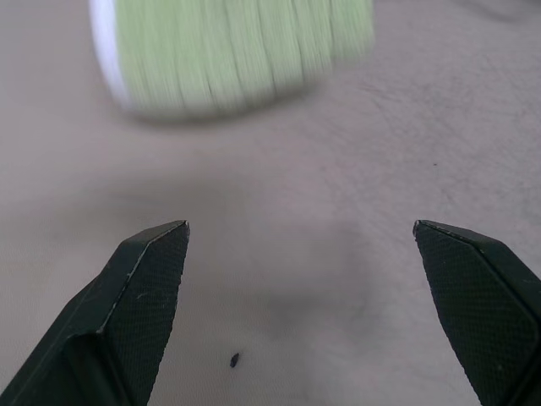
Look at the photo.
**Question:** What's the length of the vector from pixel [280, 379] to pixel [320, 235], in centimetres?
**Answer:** Roughly 5.9 cm.

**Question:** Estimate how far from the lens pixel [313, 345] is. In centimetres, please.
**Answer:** I'd say 12.1 cm.

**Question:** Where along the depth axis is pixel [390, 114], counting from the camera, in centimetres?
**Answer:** It's 18.7 cm away.

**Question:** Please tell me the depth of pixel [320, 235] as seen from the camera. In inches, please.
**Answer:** Roughly 5.7 in from the viewpoint.

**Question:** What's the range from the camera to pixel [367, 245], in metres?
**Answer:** The depth is 0.144 m.

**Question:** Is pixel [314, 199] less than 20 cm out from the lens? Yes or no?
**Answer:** Yes.

